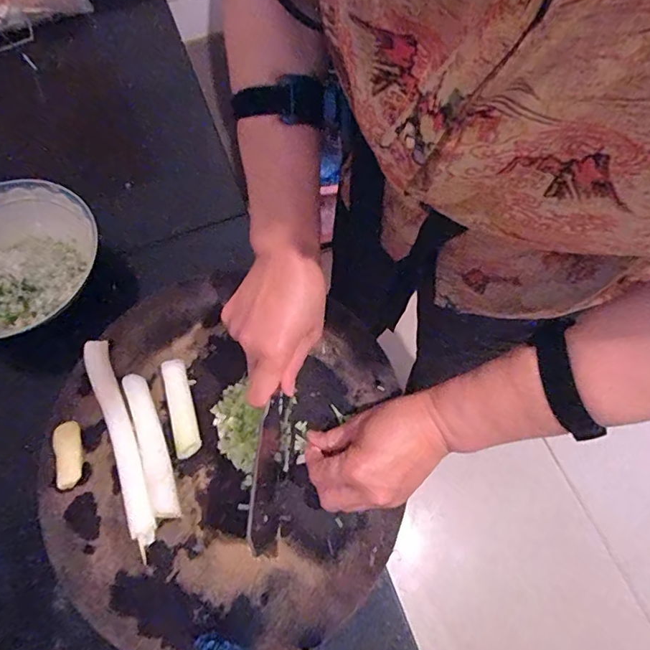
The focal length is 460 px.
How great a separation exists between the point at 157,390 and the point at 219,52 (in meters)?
0.810

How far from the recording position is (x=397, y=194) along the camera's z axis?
0.407 m

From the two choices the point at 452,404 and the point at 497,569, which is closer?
the point at 452,404

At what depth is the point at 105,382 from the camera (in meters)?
0.475

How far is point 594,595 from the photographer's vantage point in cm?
121.0

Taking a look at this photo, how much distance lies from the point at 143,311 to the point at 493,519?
1.168m

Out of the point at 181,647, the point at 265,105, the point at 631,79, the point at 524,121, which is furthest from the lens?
the point at 181,647

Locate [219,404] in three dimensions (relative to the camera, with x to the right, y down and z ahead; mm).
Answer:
(-107, 78, 470)

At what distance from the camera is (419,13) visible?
0.201m

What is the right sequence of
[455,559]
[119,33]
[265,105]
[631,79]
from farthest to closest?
[455,559] → [119,33] → [265,105] → [631,79]

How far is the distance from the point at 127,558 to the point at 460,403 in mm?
319

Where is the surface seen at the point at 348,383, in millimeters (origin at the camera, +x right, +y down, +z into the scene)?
(23, 58, 483)

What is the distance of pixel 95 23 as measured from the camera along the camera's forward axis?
790mm

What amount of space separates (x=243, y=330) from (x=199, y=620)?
248mm

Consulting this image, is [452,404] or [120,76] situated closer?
[452,404]

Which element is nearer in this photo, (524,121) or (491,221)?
(524,121)

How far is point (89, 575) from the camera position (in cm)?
41.8

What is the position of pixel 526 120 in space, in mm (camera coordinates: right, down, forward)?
(89, -91, 200)

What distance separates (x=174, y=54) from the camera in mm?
897

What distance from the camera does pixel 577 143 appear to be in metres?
0.203

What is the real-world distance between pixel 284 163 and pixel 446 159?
164mm

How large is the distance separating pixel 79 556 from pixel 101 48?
2.797ft

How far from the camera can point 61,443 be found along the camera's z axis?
17.29 inches
